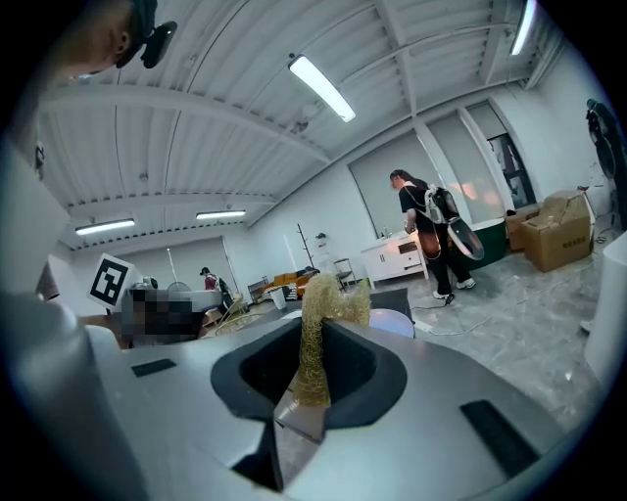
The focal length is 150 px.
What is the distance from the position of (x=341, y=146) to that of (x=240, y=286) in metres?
4.808

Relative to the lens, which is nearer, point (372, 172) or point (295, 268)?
point (372, 172)

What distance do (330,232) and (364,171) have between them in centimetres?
152.8

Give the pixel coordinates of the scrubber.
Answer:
(328, 314)

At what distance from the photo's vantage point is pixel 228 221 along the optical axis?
447.0 centimetres

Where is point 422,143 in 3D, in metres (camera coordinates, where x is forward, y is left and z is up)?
(2.050, -2.070, 1.957)

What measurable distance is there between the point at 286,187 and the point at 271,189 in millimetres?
384

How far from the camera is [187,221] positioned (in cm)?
327.9

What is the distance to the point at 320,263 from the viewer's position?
334.3 cm

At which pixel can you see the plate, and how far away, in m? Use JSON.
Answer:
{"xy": [392, 324], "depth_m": 0.336}

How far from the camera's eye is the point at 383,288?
233.1cm

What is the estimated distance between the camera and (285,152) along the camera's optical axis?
7.924 ft

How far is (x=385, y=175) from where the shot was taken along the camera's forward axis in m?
2.605

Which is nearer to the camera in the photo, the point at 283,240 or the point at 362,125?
the point at 362,125

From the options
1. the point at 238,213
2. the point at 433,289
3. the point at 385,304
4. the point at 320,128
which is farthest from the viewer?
the point at 238,213

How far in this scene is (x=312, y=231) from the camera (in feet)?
11.961

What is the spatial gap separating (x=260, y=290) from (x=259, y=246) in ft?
4.931

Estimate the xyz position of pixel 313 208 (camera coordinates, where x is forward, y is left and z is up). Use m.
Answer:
(3.540, -0.040, 0.941)

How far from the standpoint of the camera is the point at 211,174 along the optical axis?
2165mm
